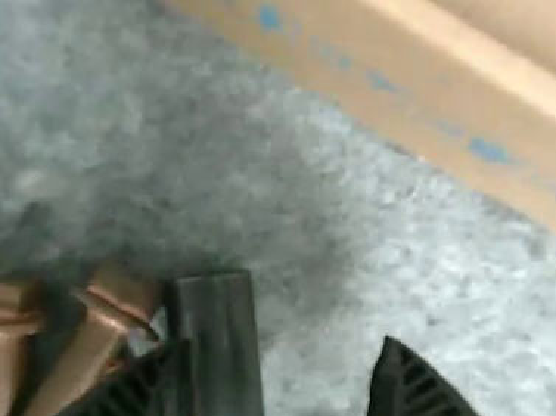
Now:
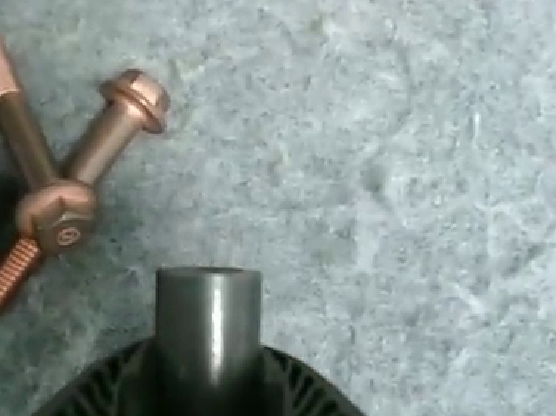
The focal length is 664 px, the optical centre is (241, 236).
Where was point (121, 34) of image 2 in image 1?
[318, 357]
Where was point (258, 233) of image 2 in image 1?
out of view
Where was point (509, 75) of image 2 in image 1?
out of view
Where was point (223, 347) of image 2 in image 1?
out of view
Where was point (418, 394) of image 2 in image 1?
out of view
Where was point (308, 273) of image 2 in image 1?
out of view
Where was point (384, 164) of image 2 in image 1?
out of view
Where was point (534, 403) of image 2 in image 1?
out of view
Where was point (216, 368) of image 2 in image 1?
out of view
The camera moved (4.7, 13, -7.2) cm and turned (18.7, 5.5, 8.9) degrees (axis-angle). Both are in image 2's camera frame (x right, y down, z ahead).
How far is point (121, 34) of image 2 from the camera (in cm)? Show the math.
In image 1: (318, 357)
Lens distortion: small
Without the rotation = (318, 357) rotated by (-18.7, -5.5, -8.9) degrees = (297, 591)
Parallax in y = 591 - 34 = 557 px
Pixels from centre = 591 - 236 = 355 px
Depth = (focal length * move down - pixels from centre * move ahead) / parallax = (664 * 13 - 355 * (-7.2)) / 557 = (8632 - (-2556)) / 557 = 11188 / 557 = 20.1 cm
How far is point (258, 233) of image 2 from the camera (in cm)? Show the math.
In image 1: out of view, so can't triangulate
Depth by eye ≈ 18.1 cm
